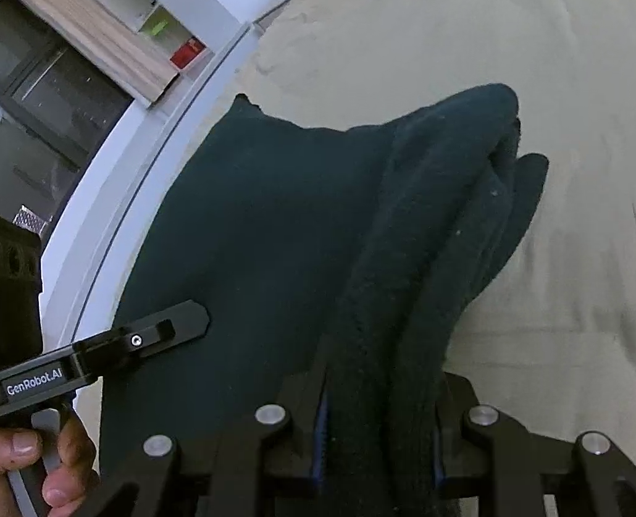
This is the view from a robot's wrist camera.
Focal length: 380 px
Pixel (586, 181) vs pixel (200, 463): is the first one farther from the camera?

yes

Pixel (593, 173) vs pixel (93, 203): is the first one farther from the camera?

no

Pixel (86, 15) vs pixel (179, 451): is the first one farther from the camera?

yes

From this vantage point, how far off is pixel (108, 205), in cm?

174

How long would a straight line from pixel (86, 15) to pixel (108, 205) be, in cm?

121

